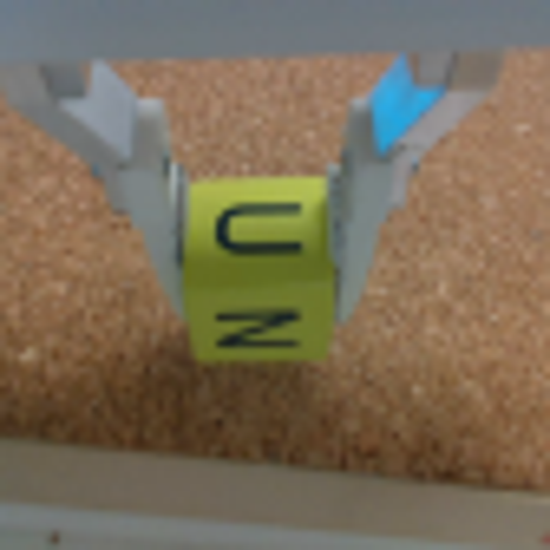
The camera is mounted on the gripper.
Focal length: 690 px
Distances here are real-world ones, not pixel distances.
**how far apart the point at (461, 441) and the point at (147, 527)
Use a full sentence.**
The point at (147, 527) lies at a distance from the point at (461, 441) of about 0.117 meters.

**Tell me the distance from the viewpoint to the point at (147, 527). Use a full sentence.**
The scene depth at the point at (147, 527) is 0.245 meters.

**In this image, which is closer: the point at (324, 193) or the point at (81, 527)? Use a full sentence.**
Looking at the point at (324, 193) and the point at (81, 527), the camera sits closer to the point at (324, 193).

